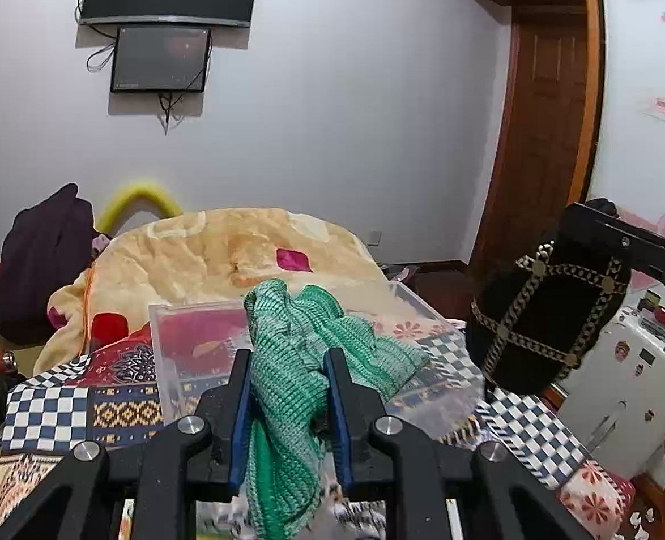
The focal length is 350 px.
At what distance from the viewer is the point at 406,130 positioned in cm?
184.2

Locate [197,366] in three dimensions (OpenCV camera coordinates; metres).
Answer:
(-0.122, 0.090, 0.296)

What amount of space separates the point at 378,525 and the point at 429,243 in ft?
7.328

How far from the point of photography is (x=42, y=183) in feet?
3.551

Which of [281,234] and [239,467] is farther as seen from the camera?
[281,234]

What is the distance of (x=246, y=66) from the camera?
1318 mm

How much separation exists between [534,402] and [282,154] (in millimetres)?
1504

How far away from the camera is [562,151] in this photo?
1680 mm

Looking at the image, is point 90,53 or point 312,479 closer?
point 312,479

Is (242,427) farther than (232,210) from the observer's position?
No

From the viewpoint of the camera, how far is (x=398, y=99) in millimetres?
1730

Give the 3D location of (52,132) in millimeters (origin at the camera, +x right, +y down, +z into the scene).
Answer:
(-1151, -589, 1024)

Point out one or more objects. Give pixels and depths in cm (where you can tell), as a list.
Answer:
- patchwork bedspread (65, 410): 21.4 cm
- hat (541, 314): 15.7 cm
- wooden door (546, 133): 175.8 cm
- green knitted cloth (291, 416): 9.7 cm
- dark coat (42, 257): 57.6 cm
- white mini fridge (631, 393)

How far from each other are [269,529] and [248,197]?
5.308 ft

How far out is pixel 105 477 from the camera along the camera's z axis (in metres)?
0.055

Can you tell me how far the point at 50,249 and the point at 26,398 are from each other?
1.819 ft

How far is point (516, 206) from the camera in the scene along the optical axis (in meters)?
2.056

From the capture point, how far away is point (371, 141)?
1770 mm
